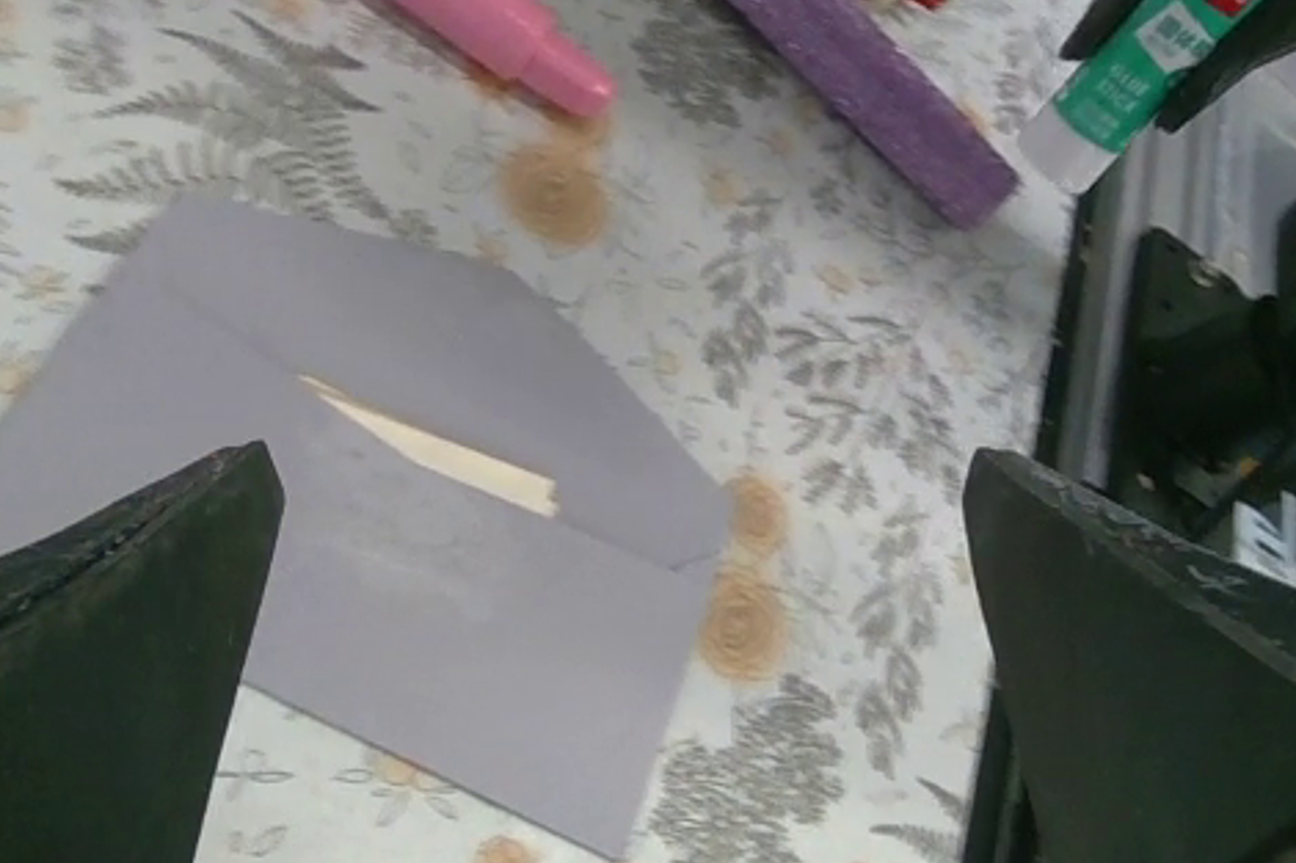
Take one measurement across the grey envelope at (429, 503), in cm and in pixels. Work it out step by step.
Real span: about 22.0 cm
Edge pixels: (69, 328), (694, 632)
Apparent span = sqrt((694 - 69)^2 + (632 - 328)^2) = 695 px
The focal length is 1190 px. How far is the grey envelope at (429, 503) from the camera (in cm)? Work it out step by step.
Distance = focal length * real span / apparent span = 1190 * 22.0 / 695 = 37.7 cm
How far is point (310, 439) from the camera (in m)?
0.368
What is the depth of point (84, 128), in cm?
38.0
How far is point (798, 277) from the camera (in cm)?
49.5
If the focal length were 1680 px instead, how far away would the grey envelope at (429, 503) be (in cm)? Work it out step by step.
Distance = focal length * real span / apparent span = 1680 * 22.0 / 695 = 53.2 cm
